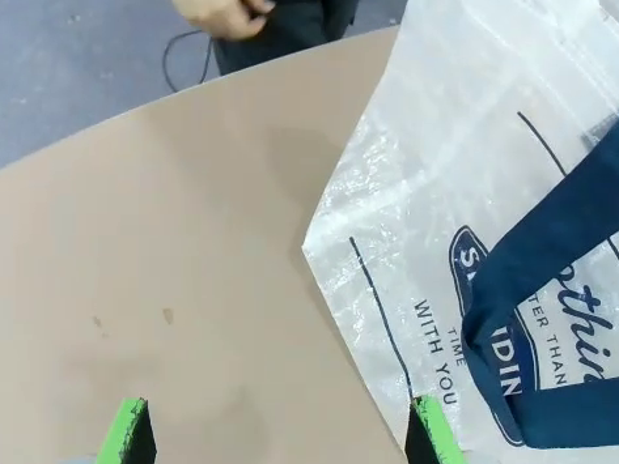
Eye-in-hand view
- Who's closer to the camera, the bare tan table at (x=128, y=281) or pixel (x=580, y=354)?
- Pixel (x=580, y=354)
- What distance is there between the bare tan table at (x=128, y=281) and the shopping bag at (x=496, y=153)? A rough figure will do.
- 293 mm
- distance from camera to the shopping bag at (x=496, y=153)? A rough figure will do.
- 240 mm
